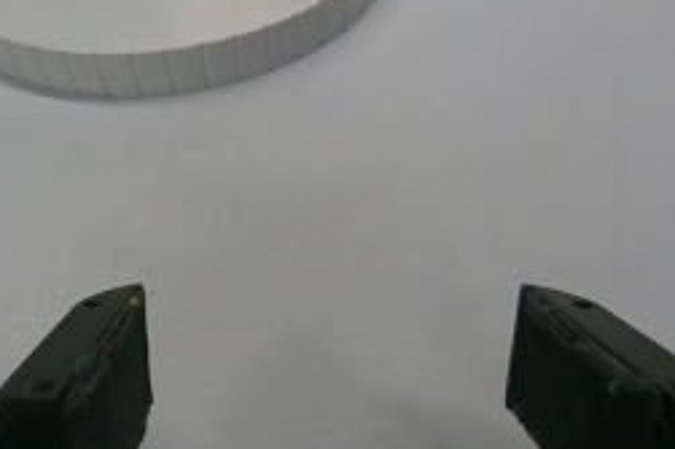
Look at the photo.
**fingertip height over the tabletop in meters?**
I'd estimate 0.024 m.

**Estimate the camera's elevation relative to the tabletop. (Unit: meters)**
The camera is at 0.124 m.

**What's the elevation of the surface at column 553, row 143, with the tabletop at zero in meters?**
Its height is 0.000 m.

